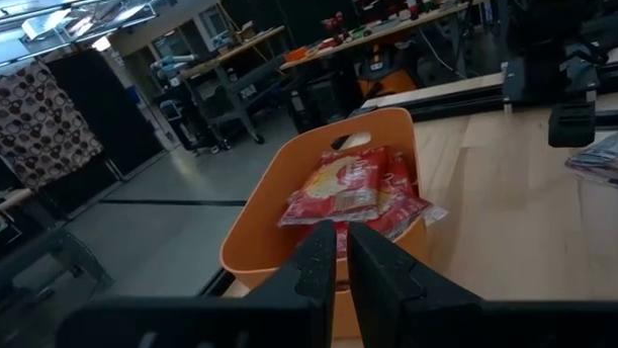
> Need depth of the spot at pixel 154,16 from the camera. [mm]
4803 millimeters.
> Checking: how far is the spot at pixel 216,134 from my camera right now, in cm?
374.1 centimeters.
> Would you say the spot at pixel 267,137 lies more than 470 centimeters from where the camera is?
No.
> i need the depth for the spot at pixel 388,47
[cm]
272.9 centimeters.
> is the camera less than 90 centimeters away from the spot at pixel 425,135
Yes.
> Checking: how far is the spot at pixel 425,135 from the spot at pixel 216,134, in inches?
134.3 inches.
